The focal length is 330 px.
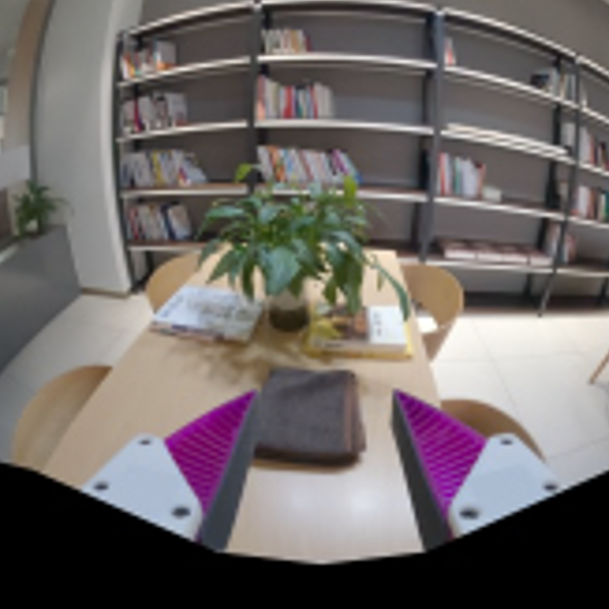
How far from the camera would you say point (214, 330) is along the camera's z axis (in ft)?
2.33

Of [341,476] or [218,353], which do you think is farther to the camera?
[218,353]

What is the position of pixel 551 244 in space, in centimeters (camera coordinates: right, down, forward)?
(185.1, -39.7, 191.2)

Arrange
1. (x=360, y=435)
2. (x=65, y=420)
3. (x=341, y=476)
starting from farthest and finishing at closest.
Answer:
(x=65, y=420)
(x=360, y=435)
(x=341, y=476)

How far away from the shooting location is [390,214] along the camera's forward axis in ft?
7.20

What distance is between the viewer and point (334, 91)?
1.75 metres

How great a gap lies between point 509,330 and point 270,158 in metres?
1.99

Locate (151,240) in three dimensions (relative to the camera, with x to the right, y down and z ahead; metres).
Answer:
(-1.163, -0.451, 2.247)

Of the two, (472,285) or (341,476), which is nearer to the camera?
(341,476)

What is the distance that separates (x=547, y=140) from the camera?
163.9 cm

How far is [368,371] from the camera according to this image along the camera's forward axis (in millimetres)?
645

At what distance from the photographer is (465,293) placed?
2.38 m

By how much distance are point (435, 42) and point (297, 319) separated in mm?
1747

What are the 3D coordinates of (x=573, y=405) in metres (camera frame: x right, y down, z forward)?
(1.472, 0.626, 1.275)

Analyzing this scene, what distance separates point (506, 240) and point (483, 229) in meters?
0.24

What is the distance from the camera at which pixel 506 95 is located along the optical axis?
1.55 meters

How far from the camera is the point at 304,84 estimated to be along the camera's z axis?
5.594ft

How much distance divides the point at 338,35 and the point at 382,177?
1.03 metres

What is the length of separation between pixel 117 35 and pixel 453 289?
8.581 feet

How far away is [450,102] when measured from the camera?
65.53 inches

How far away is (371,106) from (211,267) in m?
1.51

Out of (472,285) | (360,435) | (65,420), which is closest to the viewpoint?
(360,435)

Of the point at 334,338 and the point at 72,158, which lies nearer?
the point at 334,338
